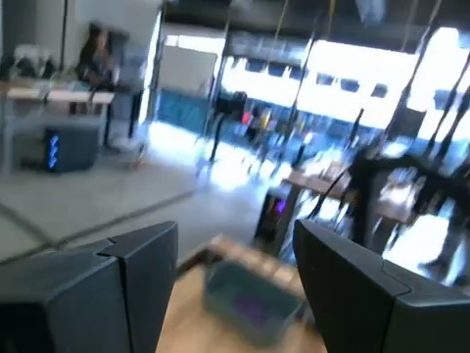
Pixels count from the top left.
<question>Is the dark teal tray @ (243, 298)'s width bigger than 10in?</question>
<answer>No</answer>
